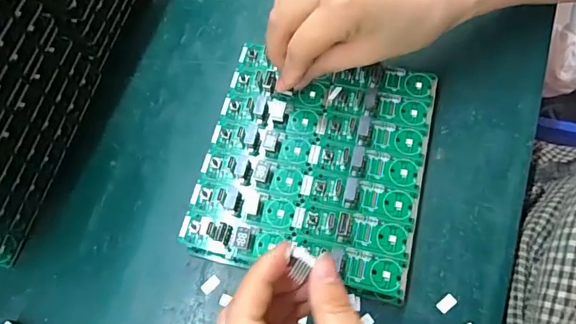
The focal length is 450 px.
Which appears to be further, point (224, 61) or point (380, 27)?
point (224, 61)

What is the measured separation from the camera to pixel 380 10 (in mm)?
247

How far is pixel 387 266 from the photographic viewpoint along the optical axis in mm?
264

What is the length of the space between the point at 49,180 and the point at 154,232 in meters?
0.087

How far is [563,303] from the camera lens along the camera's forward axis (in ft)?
0.652

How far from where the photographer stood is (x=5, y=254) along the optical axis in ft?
0.966

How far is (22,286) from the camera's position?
288 millimetres

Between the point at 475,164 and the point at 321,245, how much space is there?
0.383 feet

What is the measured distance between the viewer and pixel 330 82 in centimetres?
31.1

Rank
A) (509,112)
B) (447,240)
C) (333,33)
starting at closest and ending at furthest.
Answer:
1. (333,33)
2. (447,240)
3. (509,112)

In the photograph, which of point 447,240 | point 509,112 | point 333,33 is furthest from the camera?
point 509,112

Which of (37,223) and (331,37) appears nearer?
(331,37)

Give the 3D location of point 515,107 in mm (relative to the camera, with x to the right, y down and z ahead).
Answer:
(159, -38, 315)

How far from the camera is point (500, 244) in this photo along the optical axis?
0.280m

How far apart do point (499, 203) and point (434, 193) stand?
0.132 feet

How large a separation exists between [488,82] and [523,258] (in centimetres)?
12.5

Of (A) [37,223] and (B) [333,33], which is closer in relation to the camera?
(B) [333,33]

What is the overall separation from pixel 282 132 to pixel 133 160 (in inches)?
4.16

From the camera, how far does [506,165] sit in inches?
11.70

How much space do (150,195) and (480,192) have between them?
8.58 inches

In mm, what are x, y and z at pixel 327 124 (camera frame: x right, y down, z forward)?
(26, -25, 301)

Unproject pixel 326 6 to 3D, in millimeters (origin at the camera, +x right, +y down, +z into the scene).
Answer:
(21, -84, 246)

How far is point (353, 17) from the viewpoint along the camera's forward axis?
0.245m
